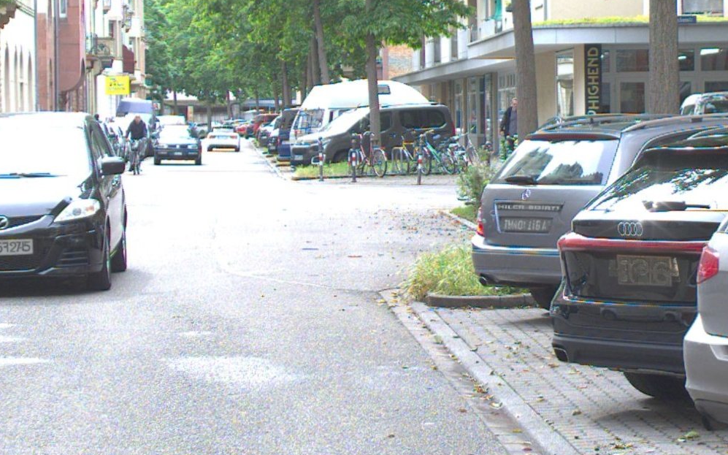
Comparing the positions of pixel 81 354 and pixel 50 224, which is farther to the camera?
pixel 50 224

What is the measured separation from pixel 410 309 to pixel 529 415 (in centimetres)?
677

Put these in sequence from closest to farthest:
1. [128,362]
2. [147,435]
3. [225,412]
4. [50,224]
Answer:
[147,435]
[225,412]
[128,362]
[50,224]

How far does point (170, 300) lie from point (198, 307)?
0.91m

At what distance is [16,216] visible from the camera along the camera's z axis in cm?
2177

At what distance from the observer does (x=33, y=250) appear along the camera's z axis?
71.1 feet

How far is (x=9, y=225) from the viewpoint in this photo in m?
21.8

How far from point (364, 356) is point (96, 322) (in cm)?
345

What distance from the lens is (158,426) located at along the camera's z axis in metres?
12.5

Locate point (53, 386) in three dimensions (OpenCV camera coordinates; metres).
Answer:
(-1.77, 0.90, 14.29)

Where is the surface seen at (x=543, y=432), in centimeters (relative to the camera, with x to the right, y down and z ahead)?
(87, 98, 1205)

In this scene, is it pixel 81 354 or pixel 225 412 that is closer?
pixel 225 412

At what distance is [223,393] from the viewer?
13.9 metres

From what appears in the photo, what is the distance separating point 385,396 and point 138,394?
140 cm

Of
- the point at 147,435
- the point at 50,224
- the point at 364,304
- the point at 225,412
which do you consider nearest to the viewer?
the point at 147,435

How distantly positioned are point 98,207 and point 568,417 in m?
10.0

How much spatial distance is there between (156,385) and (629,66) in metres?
45.1

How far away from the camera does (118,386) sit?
1433 centimetres

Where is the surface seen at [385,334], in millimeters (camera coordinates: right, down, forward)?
(150, 734, 17243)

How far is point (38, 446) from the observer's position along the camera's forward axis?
1176 centimetres

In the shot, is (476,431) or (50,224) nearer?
(476,431)

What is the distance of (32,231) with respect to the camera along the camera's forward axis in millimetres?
21645

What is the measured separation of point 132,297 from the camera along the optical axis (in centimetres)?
2107
